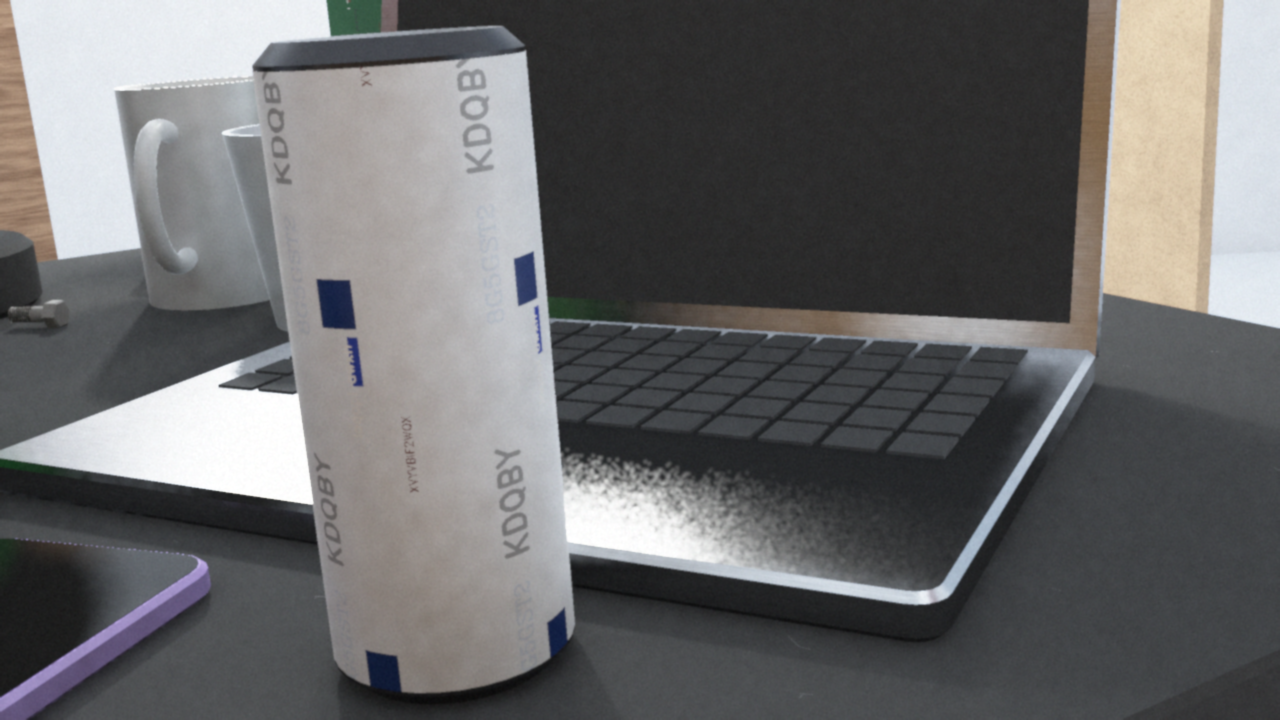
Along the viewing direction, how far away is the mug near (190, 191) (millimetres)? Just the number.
650
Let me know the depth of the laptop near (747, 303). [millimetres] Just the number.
506
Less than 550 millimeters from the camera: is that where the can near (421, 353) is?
yes
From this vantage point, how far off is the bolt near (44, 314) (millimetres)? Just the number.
642
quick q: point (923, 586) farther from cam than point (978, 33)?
no
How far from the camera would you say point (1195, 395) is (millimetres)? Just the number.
435
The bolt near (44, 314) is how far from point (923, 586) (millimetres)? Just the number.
504
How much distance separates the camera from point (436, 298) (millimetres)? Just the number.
248
